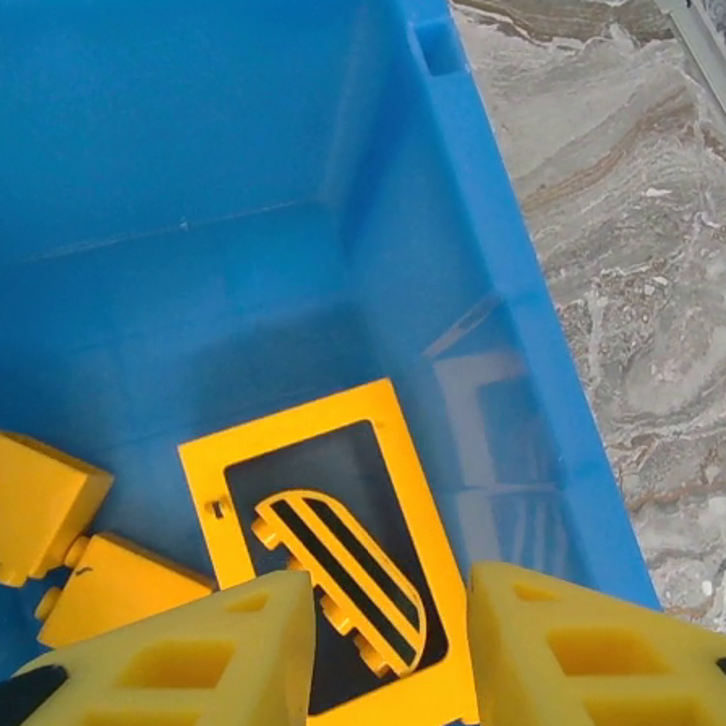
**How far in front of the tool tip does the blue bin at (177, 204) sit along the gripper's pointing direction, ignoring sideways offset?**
13.4 cm

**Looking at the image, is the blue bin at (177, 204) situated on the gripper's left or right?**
left

